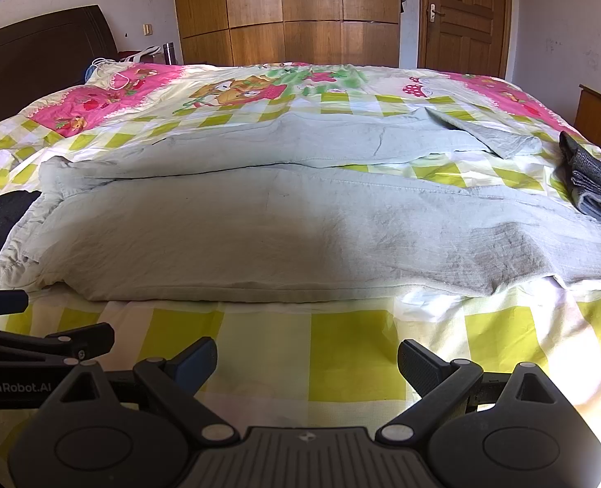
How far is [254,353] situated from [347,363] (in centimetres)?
5.2

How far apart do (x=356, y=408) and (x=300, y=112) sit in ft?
1.46

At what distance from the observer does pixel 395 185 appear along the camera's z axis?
301mm

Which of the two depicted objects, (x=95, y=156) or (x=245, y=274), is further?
(x=95, y=156)

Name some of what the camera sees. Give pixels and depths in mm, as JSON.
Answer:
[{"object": "bedspread", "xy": [345, 355], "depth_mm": 159}, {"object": "pale-green pants", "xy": [263, 232], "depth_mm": 244}]

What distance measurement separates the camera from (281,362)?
158mm

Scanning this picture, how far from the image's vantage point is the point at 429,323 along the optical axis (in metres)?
0.17

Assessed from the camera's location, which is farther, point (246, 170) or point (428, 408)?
point (246, 170)

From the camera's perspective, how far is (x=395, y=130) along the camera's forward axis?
0.38 m

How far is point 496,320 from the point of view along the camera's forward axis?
166mm

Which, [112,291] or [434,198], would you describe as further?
[434,198]

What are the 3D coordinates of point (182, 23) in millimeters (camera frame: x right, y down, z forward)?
(-923, -1750, 1803)

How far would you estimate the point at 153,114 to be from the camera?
63.7 cm

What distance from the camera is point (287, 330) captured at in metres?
0.17

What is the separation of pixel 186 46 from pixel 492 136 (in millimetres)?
2430

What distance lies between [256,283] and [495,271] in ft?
0.56

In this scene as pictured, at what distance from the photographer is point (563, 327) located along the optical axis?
0.15 meters

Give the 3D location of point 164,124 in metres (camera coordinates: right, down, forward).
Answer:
(-0.275, -0.249, 0.547)
